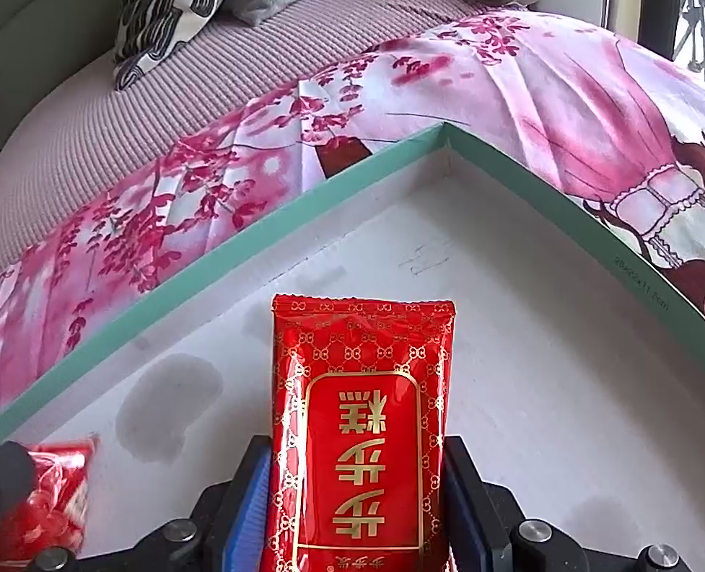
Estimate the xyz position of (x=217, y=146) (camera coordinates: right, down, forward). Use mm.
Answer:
(-94, -100, 293)

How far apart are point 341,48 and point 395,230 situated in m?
0.24

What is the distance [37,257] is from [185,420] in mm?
228

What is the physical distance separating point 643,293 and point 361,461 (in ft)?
0.37

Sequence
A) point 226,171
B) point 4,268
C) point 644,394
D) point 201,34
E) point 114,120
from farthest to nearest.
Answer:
1. point 201,34
2. point 114,120
3. point 4,268
4. point 226,171
5. point 644,394

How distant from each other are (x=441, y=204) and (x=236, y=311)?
0.345 feet

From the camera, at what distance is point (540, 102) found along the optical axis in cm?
23.9

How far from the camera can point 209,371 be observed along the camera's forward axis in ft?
0.58

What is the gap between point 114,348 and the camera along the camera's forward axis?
17.7cm

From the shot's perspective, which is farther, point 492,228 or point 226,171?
point 226,171

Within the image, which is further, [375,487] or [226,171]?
[226,171]

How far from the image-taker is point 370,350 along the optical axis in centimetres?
11.0

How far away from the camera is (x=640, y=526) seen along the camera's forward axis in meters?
0.10

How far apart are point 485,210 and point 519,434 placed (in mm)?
99

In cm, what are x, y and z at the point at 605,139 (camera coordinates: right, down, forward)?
(13.9, -8.5, 21.0)

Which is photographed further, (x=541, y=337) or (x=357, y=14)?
(x=357, y=14)

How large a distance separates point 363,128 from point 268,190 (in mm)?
71

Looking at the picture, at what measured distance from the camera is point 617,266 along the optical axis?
14.0 centimetres

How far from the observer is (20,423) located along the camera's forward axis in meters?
0.17

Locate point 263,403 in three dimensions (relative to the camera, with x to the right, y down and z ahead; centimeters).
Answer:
(-3.4, 4.5, 16.4)

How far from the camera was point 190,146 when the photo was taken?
308 millimetres

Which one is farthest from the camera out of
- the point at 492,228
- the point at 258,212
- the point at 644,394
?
the point at 258,212

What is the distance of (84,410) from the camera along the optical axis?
18.2 cm
